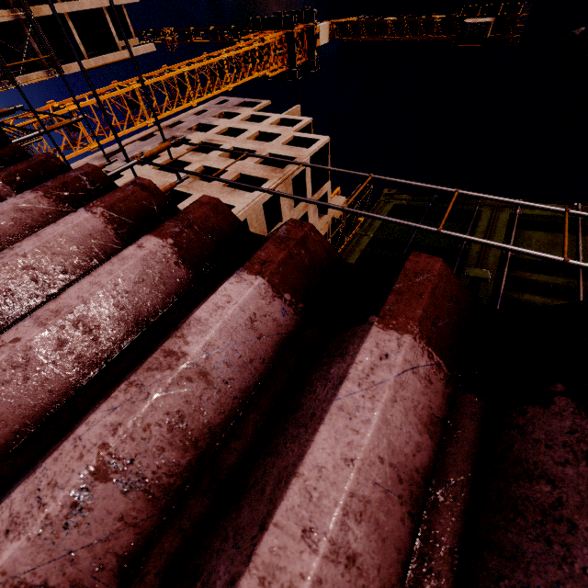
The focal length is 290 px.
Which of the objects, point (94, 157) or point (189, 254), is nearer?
point (189, 254)

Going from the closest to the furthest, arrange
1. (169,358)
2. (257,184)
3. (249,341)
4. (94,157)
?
(169,358)
(249,341)
(257,184)
(94,157)

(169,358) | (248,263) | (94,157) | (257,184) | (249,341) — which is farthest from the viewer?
(94,157)

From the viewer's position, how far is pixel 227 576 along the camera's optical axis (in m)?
0.53

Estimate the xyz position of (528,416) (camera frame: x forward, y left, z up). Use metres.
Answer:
(0.71, -0.57, -0.30)

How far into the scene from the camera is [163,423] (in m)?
0.74

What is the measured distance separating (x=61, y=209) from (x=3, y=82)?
36784mm

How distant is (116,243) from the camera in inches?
55.9

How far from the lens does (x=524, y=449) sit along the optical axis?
0.67 m

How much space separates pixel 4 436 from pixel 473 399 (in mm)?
1311

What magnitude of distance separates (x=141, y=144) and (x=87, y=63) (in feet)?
30.9

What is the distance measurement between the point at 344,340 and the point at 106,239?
124cm

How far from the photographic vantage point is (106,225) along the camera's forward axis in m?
1.42

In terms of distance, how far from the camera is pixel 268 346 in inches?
37.1

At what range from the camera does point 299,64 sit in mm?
37531

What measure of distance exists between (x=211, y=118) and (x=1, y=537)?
128 feet

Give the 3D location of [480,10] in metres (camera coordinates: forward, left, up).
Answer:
(32.03, -20.37, 30.88)

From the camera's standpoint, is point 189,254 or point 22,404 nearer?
point 22,404

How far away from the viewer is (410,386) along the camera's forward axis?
743 mm

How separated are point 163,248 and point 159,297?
0.21 metres

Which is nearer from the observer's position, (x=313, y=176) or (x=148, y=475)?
(x=148, y=475)

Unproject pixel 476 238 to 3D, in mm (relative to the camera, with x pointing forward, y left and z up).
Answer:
(1668, -1035, 315)

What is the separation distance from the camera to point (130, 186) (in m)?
1.56
